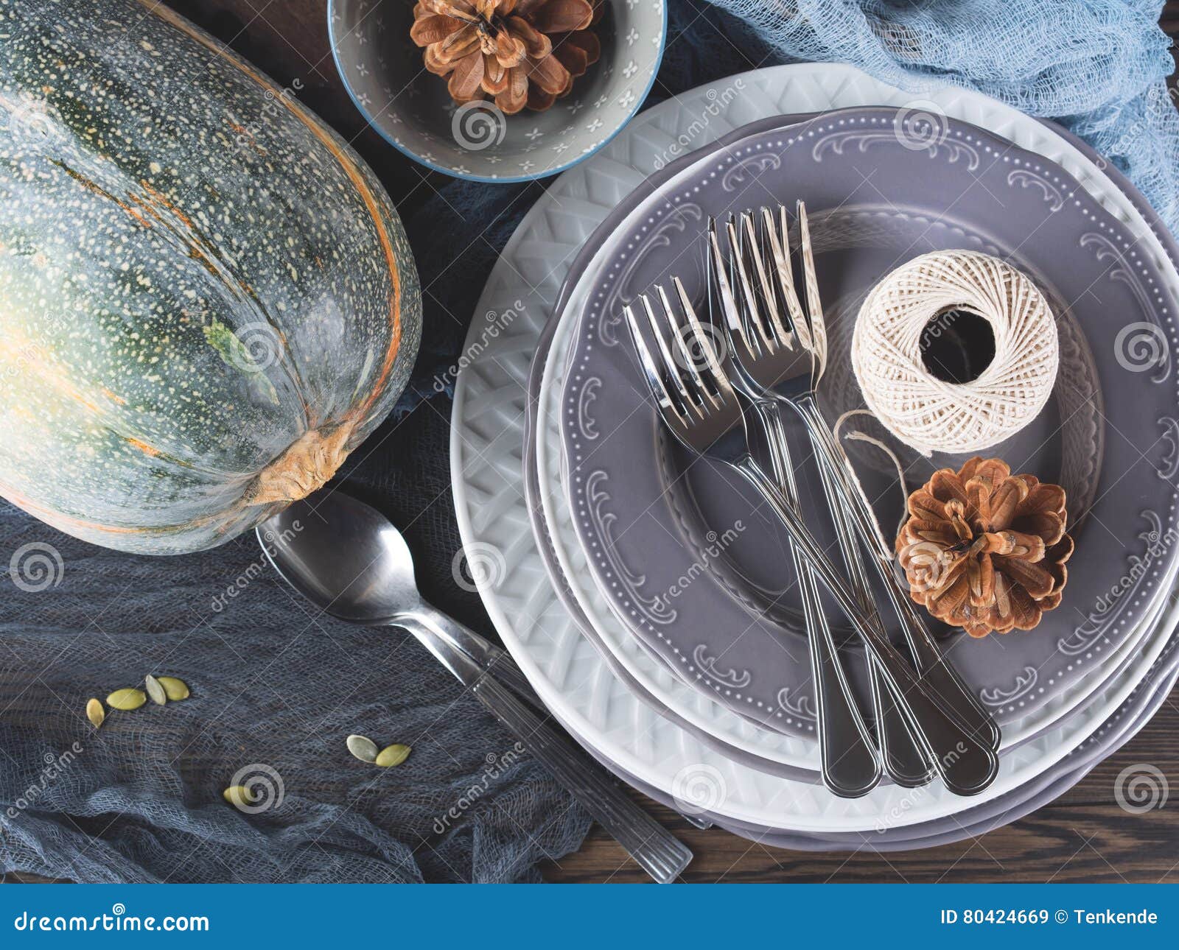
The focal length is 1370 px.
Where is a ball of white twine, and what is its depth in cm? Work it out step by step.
Position in the image: (936, 398)
Edges: (856, 374), (1054, 331)
Apparent size = √((1054 - 856)² + (374 - 331)²) = 203 px
Real size ≈ 6.0 cm
Distance = focal length · real size / apparent size = 1370 · 6.0 / 203 = 40.5 cm
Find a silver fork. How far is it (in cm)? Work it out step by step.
Position in the image: (746, 364)
Edges: (712, 223), (919, 784)
Apparent size = √((919 - 712)² + (784 - 223)²) = 598 px
Real size ≈ 18.5 cm
Distance = focal length · real size / apparent size = 1370 · 18.5 / 598 = 42.4 cm
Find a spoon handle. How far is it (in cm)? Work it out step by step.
Position in the image: (553, 751)
Edges: (407, 612), (678, 873)
Apparent size = √((678 - 407)² + (873 - 612)²) = 376 px
Real size ≈ 13.7 cm
Distance = focal length · real size / apparent size = 1370 · 13.7 / 376 = 49.9 cm
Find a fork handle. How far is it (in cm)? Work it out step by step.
Position in the image: (824, 655)
Edges: (764, 400), (856, 797)
Apparent size = √((856 - 764)² + (797 - 400)²) = 408 px
Real size ≈ 12.5 cm
Distance = focal length · real size / apparent size = 1370 · 12.5 / 408 = 42.0 cm
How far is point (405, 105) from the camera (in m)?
0.45
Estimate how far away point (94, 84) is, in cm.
38.5
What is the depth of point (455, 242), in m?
0.48
